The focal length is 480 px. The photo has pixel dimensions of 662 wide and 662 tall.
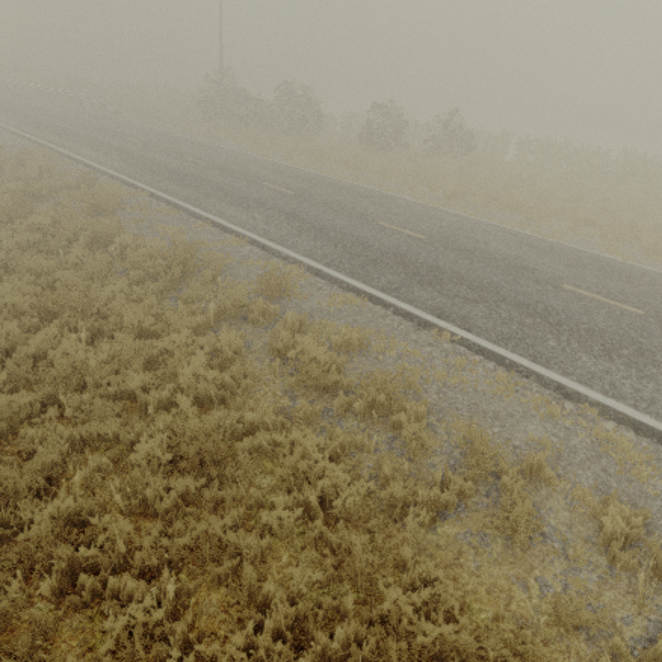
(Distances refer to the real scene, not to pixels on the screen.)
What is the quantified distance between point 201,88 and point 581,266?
30.2 m

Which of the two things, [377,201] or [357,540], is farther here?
[377,201]

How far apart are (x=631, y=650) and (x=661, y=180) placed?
83.0 feet

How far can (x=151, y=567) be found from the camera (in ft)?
16.7

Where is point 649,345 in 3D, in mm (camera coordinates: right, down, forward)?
(5932, 251, 8654)

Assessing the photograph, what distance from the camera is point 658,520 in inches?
222

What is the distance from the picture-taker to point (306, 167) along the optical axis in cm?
2274

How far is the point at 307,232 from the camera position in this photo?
13.6m

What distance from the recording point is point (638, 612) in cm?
471

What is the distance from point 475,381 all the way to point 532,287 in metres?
4.03

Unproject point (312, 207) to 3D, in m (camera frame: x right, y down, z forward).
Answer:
(-0.59, -4.06, 15.57)

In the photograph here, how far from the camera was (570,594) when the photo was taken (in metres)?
4.88

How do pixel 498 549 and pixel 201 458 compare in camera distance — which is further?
pixel 201 458

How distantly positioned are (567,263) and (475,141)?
19767 mm

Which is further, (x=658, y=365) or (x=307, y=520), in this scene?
(x=658, y=365)

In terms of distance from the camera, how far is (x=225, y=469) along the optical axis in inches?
242

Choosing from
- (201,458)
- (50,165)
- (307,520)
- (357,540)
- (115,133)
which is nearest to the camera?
(357,540)

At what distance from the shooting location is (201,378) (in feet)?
24.5

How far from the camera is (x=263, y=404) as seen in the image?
7459mm

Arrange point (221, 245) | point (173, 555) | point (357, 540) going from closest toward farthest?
1. point (357, 540)
2. point (173, 555)
3. point (221, 245)

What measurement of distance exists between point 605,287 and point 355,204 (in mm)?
8380
